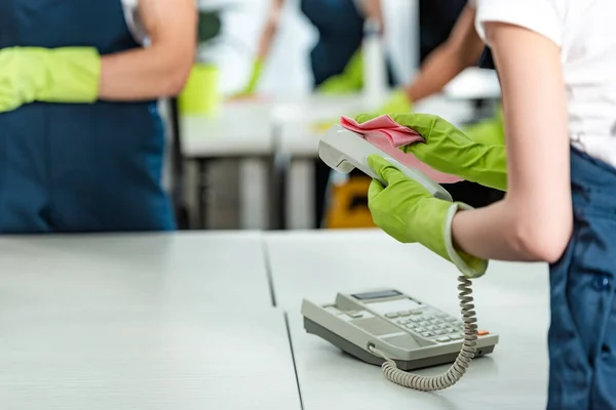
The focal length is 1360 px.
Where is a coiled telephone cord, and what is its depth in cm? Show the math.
Position in the image: (459, 361)
Edge pixels: (410, 387), (474, 312)
Apparent size = √((474 - 410)² + (387 - 312)²) = 99 px
True size ≈ 13.8 cm
Distance = focal length × true size / apparent size = 1360 × 13.8 / 99 = 189.6 cm
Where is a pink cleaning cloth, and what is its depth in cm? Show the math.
Position in the image: (393, 141)
Edge pixels: (342, 116), (458, 181)
Apparent size = √((458 - 342)² + (181 - 116)²) = 133 px
True size ≈ 18.8 cm
Distance = focal length × true size / apparent size = 1360 × 18.8 / 133 = 192.2 cm
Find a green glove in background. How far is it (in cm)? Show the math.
Position in the image: (455, 150)
Edge pixels: (361, 114), (506, 173)
Apparent size = √((506 - 361)² + (173 - 114)²) = 157 px
True size ≈ 21.8 cm
Distance = focal length × true size / apparent size = 1360 × 21.8 / 157 = 188.8 cm
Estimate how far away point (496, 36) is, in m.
1.568
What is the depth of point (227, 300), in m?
2.444
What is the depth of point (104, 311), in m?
2.364
